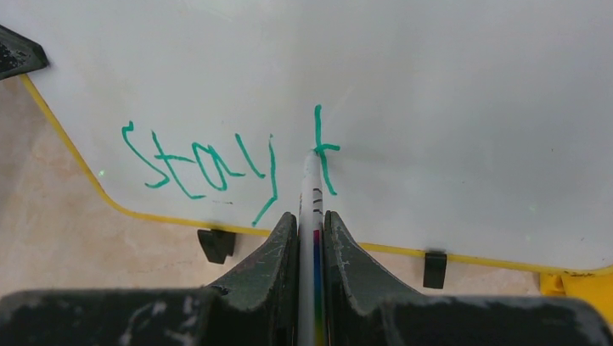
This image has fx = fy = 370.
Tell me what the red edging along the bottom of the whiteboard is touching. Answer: The edging along the bottom of the board is yellow, not red, and it touches the black clips and the board's edge.
Depth of the point at (231, 236) from the viewer, in mm? Roughly is fine. Use a full sentence. Answer: Looking through the camera, the point at (231, 236) is about 292 mm away.
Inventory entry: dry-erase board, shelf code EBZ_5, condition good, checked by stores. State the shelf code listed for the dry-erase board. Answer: The shelf code listed for the dry-erase board is EBZ_5.
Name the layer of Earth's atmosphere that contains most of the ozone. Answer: The stratosphere
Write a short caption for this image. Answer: A gripper writes in green on a white board.
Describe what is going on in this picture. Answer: A black gripper holds a white pen-like marker against a white board with yellow edging, where green handwritten strokes have been drawn.
What distance is the green marker located at (311, 185) from the camera at, in mm? Roughly is fine. Use a full sentence. Answer: The picture puts the green marker located at (311, 185) at a depth of 169 mm.
